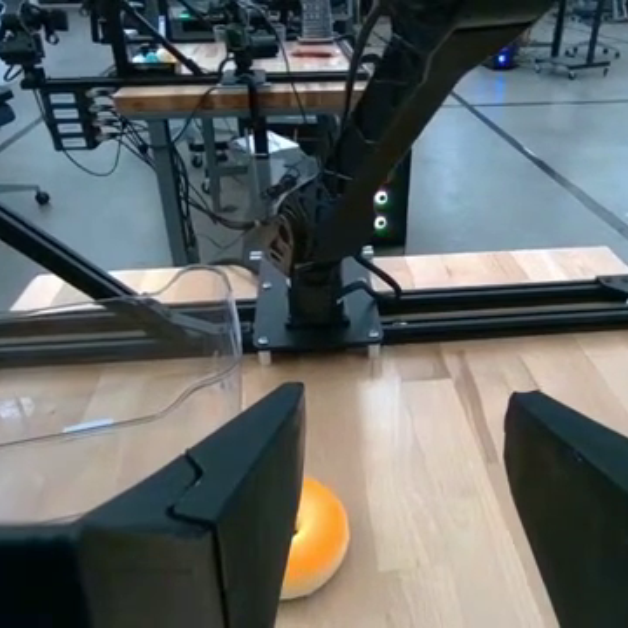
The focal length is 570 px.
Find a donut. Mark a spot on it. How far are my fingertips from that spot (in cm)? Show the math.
Where the fingertips would meet: pixel (412, 409), depth ≈ 10.9 cm
Donut: pixel (318, 546), depth ≈ 35.1 cm
Forward = object depth - fingertip depth = 35.1 - 10.9 = 24.2 cm
Right of the fingertips ≈ -3.5 cm
Down from the fingertips ≈ 12.7 cm
Straight-line distance = √(forward² + right² + down²) = √(24.2² + (-3.5)² + 12.7²) = 27.6 cm
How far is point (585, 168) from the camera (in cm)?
354.4
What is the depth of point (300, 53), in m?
2.080
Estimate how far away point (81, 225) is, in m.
2.898
